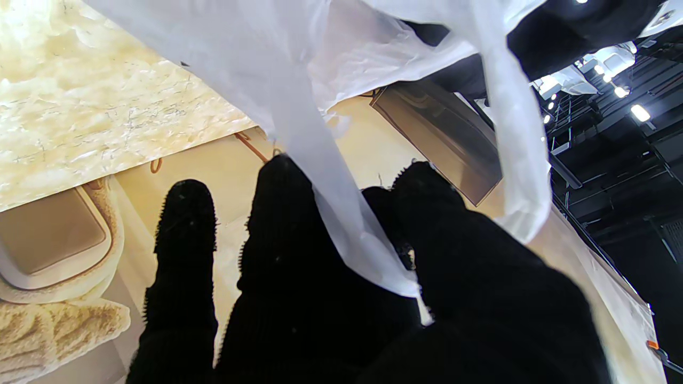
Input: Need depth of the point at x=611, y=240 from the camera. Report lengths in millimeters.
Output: 2904 millimeters
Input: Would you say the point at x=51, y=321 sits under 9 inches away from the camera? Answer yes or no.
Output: no
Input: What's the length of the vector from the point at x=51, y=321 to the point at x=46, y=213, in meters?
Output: 0.139 meters
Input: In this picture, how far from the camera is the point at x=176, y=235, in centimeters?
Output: 9.5 centimeters
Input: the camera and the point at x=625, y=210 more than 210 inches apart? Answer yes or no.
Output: no
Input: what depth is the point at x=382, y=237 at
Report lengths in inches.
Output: 3.8 inches
